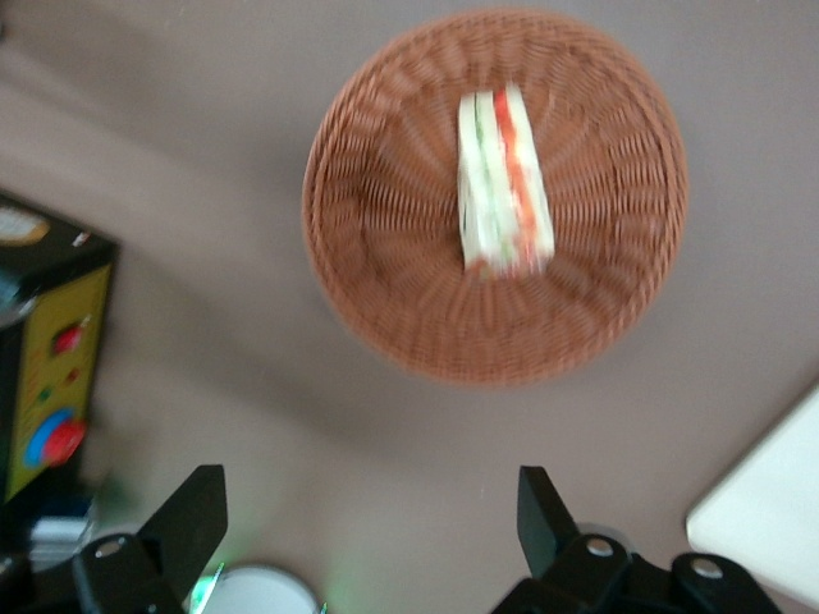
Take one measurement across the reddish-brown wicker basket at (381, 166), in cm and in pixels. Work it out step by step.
Physical size ≈ 28.9 cm
Edges: (303, 196), (686, 196)
Apparent size = 686 − 303 = 383 px
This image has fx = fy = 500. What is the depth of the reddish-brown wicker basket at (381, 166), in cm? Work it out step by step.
Distance from the camera = focal length × physical size / apparent size = 500 × 28.9 / 383 = 37.7 cm
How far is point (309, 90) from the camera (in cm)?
41.3
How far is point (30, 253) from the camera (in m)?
0.398
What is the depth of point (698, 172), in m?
0.407
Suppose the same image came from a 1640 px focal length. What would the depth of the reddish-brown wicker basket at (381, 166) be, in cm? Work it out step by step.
Distance from the camera = focal length × physical size / apparent size = 1640 × 28.9 / 383 = 123.7 cm
